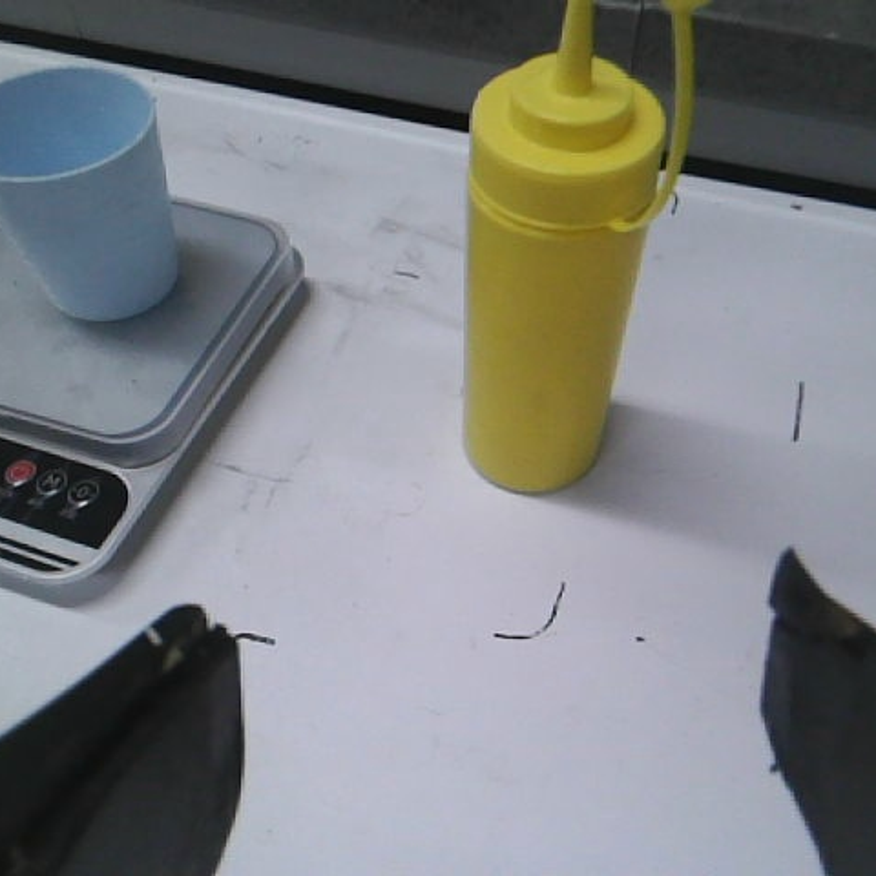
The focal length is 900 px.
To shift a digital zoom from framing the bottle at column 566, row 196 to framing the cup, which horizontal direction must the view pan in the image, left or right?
left
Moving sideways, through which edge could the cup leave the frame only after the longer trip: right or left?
right
